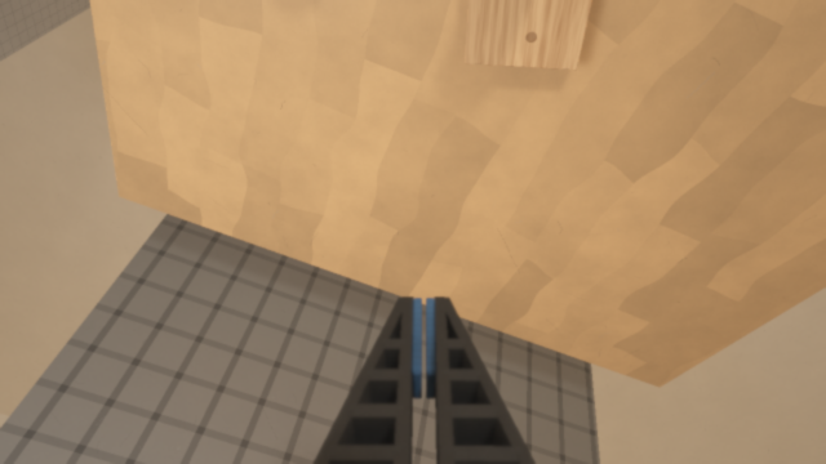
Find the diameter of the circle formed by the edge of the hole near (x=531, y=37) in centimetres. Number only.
0.7
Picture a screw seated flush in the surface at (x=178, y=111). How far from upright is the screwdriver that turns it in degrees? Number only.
0
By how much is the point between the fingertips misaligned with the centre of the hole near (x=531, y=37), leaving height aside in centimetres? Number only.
5.1
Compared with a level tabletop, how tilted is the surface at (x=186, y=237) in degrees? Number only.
90
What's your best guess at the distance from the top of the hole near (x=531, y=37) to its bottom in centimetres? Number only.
0.4
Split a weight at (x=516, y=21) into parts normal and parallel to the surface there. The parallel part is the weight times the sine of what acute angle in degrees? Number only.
0
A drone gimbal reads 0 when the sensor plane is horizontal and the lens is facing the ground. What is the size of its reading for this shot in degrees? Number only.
46
